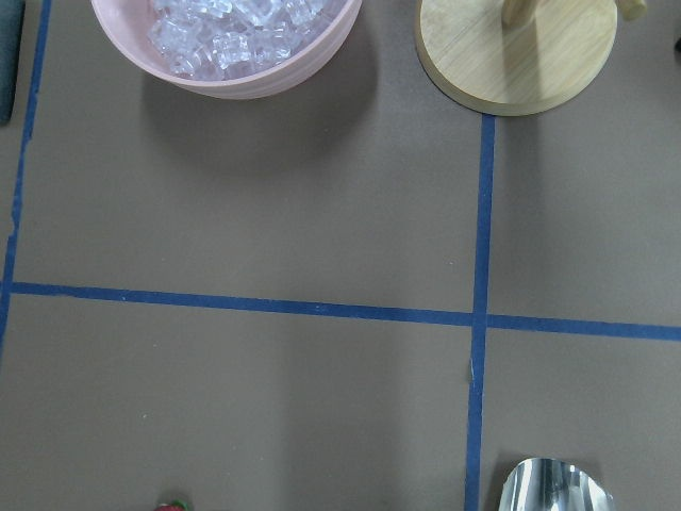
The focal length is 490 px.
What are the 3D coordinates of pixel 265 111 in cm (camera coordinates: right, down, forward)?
(-6.4, -11.9, 40.9)

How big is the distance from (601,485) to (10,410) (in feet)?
1.54

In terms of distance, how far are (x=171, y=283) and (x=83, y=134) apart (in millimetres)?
158

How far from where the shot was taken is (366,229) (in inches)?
15.23

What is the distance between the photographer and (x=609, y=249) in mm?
360

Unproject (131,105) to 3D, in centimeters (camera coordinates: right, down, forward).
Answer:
(-18.3, -12.9, 42.8)

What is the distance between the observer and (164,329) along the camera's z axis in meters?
0.40

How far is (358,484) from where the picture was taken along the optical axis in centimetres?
36.9

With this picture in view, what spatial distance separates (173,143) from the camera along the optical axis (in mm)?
418

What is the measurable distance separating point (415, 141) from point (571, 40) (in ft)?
0.44

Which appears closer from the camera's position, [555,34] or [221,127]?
[555,34]

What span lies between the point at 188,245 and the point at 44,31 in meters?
0.25

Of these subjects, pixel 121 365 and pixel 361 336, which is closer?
pixel 361 336

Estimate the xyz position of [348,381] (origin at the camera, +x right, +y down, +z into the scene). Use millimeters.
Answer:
(5, 98, 377)

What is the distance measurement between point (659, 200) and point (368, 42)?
0.25 meters

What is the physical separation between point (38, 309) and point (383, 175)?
31.5 centimetres

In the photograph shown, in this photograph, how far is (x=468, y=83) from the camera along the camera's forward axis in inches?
14.78

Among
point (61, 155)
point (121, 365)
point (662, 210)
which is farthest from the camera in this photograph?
point (61, 155)

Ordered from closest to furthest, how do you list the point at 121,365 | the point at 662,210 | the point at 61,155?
1. the point at 662,210
2. the point at 121,365
3. the point at 61,155

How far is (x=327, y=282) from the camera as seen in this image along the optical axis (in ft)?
1.27

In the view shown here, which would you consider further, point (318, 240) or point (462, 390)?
point (318, 240)

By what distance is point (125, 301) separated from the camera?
0.41 m

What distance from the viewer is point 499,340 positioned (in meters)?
0.36
